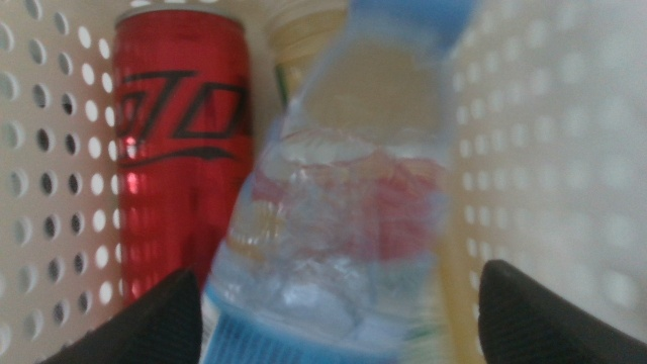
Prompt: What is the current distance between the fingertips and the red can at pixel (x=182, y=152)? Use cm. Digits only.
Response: 10.1

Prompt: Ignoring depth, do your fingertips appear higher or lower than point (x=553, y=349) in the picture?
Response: higher

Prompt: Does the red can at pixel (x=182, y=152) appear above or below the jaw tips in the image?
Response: above

